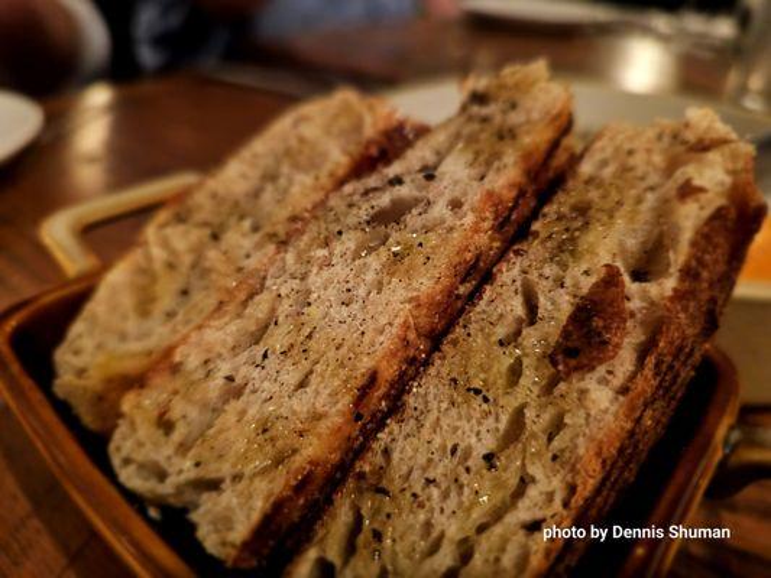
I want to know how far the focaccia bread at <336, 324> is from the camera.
214 millimetres
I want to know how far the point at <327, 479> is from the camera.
198 millimetres
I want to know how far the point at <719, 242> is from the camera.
212 millimetres
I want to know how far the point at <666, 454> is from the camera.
208 millimetres
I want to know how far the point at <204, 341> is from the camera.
225 millimetres
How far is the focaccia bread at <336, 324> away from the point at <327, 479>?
33 millimetres
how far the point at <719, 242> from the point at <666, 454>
44 millimetres
